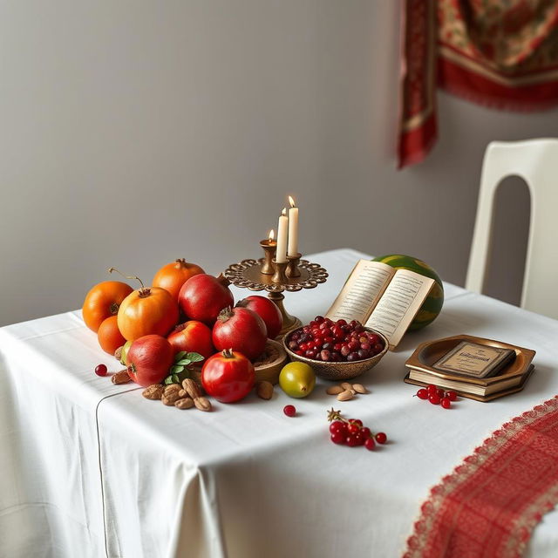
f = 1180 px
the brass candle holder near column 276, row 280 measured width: 0.16 m
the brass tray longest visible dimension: 0.19 m
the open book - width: 0.16 m
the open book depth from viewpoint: 1.99 m
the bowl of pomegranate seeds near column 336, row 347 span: 0.16 m
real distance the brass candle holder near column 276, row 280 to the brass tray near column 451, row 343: 0.30 m
